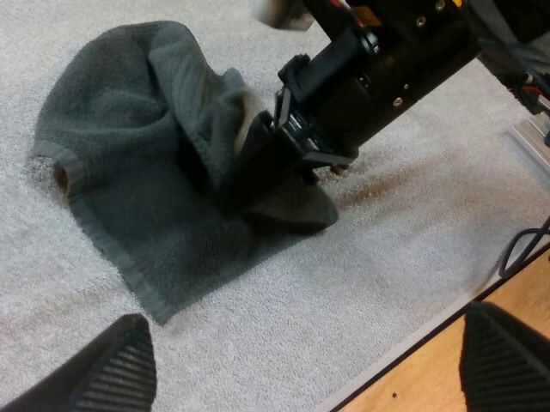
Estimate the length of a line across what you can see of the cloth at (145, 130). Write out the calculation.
Real span ~ 21.5 cm
Edge pixels: (85, 47), (246, 269)
Span in the image = sqrt((246 - 85)**2 + (269 - 47)**2) = 274 px
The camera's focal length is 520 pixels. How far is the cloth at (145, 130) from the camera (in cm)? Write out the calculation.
Depth = focal length * real span / span in the image = 520 * 21.5 / 274 = 40.8 cm
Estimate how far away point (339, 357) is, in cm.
38.5
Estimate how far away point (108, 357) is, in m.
0.080
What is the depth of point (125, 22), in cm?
50.8
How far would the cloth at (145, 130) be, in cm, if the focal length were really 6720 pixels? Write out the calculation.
Depth = focal length * real span / span in the image = 6720 * 21.5 / 274 = 527.3 cm
